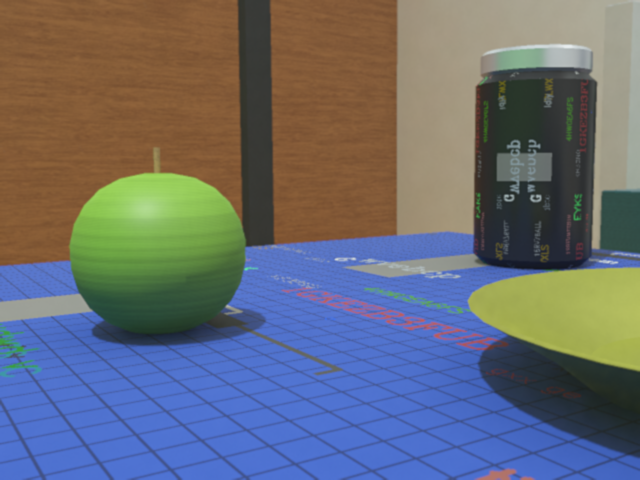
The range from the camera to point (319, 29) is 420.0 centimetres.
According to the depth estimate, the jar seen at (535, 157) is 43.1 centimetres from the camera.
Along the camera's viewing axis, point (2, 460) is 16.7 centimetres out.
